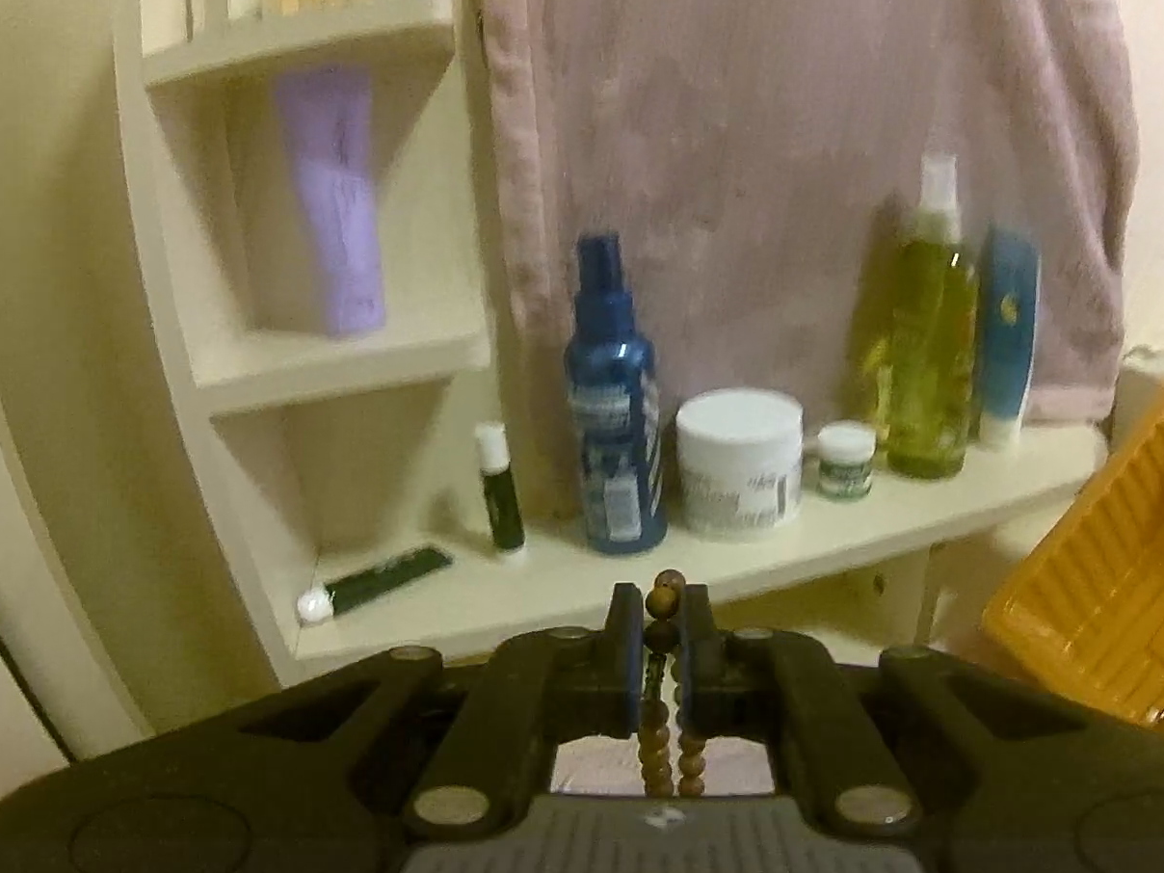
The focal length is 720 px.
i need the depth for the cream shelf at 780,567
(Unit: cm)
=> around 32.5 cm
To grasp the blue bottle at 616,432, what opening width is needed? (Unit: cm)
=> around 3.9 cm
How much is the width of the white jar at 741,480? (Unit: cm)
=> around 5.8 cm
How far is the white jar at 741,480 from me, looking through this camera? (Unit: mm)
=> around 329 mm
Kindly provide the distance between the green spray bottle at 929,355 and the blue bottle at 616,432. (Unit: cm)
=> around 16.9 cm
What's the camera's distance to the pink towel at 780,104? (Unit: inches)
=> around 12.6 in
